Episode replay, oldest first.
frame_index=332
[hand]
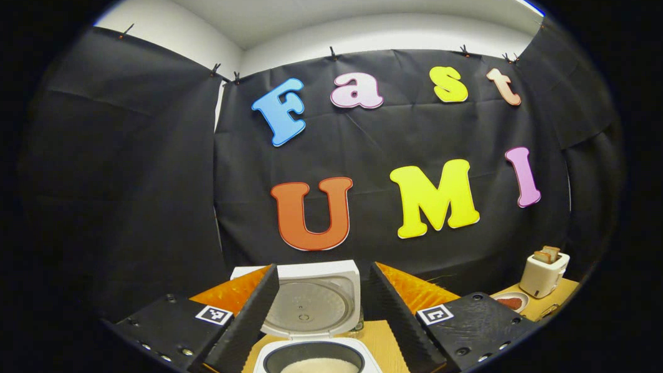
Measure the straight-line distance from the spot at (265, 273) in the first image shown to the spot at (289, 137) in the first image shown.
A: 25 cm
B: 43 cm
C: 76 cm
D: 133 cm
C
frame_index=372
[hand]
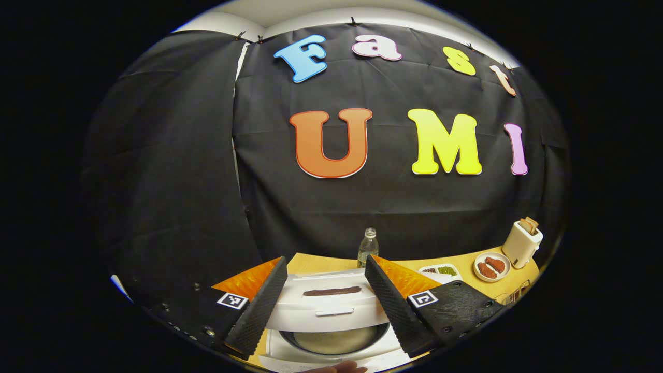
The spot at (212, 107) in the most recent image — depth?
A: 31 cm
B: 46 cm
B
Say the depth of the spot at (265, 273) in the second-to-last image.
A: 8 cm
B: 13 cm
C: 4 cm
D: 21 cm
B
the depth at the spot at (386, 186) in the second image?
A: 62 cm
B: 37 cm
A
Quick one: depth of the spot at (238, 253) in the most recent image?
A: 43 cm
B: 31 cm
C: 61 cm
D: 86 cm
C
